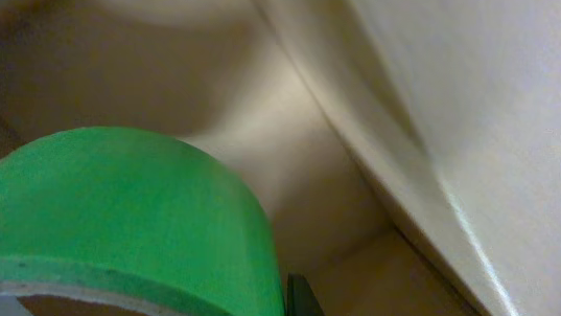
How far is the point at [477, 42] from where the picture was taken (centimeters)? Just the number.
8.1

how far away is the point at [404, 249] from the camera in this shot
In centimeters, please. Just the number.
18.5

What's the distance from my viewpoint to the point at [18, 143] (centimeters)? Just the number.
16.2

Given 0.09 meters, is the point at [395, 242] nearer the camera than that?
no

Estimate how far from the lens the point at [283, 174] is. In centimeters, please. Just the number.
17.6

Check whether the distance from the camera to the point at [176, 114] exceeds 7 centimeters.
yes

